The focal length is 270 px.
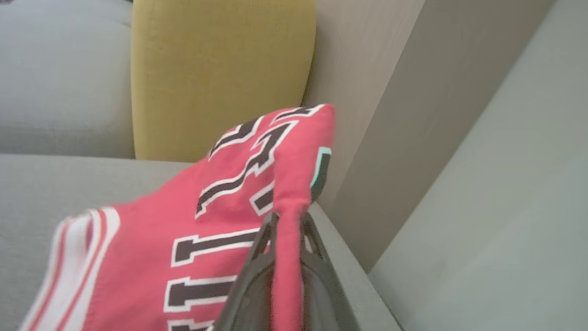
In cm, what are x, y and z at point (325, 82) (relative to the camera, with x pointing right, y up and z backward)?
(5.3, 14.1, -48.0)

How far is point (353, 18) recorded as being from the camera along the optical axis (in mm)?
424

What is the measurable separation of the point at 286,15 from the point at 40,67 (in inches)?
21.18

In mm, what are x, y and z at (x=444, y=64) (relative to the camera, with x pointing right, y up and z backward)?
(202, 135, -380)

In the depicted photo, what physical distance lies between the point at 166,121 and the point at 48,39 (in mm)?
570

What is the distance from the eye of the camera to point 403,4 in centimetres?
35.2

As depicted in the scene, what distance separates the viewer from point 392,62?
0.359 metres

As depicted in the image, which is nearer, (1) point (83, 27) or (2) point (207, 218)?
(2) point (207, 218)

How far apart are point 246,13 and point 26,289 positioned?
0.422 metres

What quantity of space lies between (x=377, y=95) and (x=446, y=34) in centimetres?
10.9

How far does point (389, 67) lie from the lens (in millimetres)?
363

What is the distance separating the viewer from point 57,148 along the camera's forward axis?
45.4 centimetres

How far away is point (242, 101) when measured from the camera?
0.483 meters

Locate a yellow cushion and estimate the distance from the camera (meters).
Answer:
[219, 63], 0.441 meters

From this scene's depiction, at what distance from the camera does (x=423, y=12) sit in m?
0.335

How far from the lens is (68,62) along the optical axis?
0.635 meters

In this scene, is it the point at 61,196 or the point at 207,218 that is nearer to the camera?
the point at 207,218

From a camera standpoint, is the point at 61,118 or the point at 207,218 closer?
the point at 207,218
